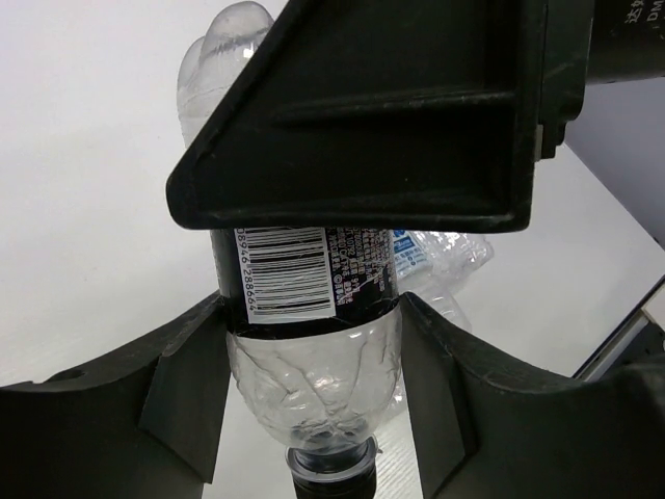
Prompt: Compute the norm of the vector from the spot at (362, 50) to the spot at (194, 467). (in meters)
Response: 0.106

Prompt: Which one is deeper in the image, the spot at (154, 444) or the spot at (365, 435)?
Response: spot at (365, 435)

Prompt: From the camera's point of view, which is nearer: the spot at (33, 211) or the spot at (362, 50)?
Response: spot at (362, 50)

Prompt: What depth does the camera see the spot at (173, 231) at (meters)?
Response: 0.355

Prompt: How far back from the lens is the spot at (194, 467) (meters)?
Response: 0.102

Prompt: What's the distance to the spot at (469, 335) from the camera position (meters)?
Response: 0.100

